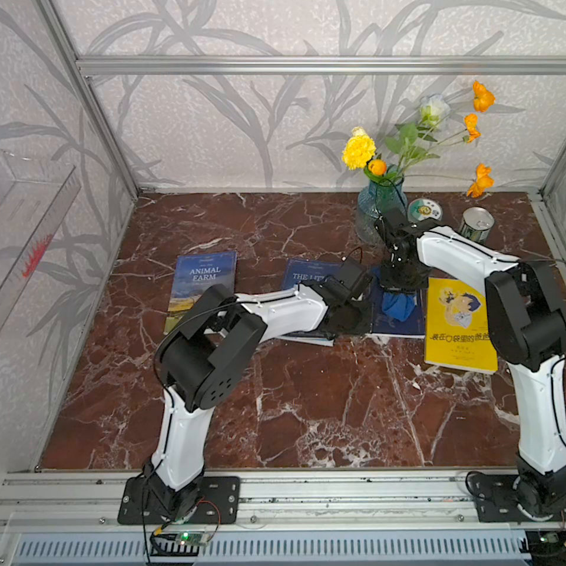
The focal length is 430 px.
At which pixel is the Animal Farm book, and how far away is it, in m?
(199, 271), 1.049 m
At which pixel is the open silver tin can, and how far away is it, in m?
(477, 219), 1.094 m
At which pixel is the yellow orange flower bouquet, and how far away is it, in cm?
(409, 142), 94.6 cm
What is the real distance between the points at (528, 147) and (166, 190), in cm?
101.7
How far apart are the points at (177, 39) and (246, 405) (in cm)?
78.2
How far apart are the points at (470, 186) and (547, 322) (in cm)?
42.0
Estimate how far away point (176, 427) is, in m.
0.568
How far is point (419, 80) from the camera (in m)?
1.027
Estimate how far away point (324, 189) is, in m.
1.261
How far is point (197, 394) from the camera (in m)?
0.507
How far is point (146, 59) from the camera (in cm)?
95.7
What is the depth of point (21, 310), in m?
0.826
